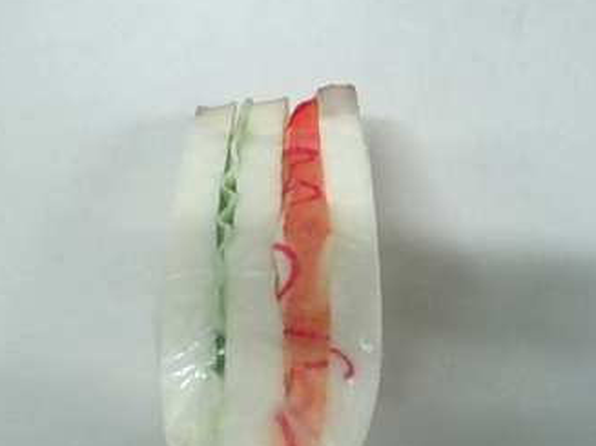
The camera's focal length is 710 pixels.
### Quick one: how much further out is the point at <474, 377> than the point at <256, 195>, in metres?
0.089

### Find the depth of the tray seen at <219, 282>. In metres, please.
Not in the image

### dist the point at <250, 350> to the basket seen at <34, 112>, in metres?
No basket in this image

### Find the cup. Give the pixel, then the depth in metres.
Not in frame

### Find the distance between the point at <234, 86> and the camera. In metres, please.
0.242

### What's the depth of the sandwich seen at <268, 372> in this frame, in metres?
0.134

